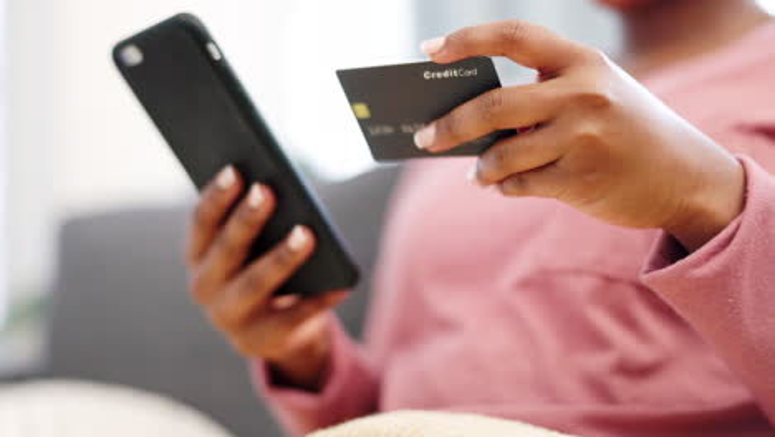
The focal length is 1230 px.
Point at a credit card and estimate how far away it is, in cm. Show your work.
Location: (416, 103)
Edges: (353, 110), (499, 86)
Size in pixels = sqrt((499 - 353)**2 + (110 - 86)**2) = 148 px
Actual size ~ 6.7 cm
Depth = focal length * actual size / size in pixels = 1230 * 6.7 / 148 = 55.7 cm
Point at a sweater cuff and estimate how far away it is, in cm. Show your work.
Location: (714, 250)
Edges: (653, 288), (767, 174)
Size in pixels = sqrt((767 - 653)**2 + (288 - 174)**2) = 161 px
Actual size ~ 6.9 cm
Depth = focal length * actual size / size in pixels = 1230 * 6.9 / 161 = 52.7 cm
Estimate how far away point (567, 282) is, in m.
0.704
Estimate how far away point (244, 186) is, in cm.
68.0
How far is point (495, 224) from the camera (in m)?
0.785
